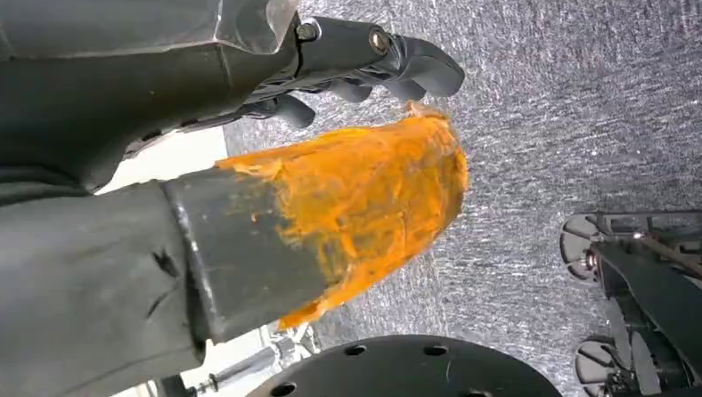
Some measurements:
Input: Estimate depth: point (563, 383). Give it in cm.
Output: Roughly 47.3 cm
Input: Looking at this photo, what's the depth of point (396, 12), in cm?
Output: Roughly 54.9 cm
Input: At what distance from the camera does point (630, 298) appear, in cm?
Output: Roughly 24.3 cm
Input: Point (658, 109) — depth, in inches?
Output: Roughly 14.2 in
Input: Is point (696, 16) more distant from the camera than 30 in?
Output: No
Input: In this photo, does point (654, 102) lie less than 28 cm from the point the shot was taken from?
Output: No
